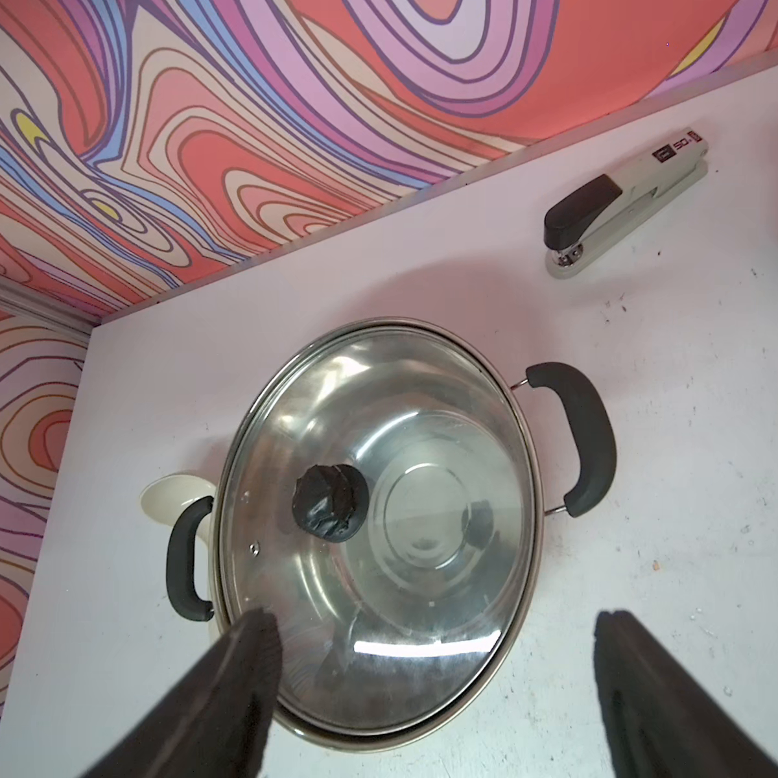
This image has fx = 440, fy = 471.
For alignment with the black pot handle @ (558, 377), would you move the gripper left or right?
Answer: right
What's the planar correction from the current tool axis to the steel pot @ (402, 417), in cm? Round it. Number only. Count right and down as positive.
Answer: (-4, 12)
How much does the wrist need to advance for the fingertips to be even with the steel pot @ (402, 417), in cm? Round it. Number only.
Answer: 30
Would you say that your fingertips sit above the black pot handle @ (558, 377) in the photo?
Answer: no
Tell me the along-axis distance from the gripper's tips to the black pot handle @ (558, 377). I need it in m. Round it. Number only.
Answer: 0.18
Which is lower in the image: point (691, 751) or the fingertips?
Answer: point (691, 751)
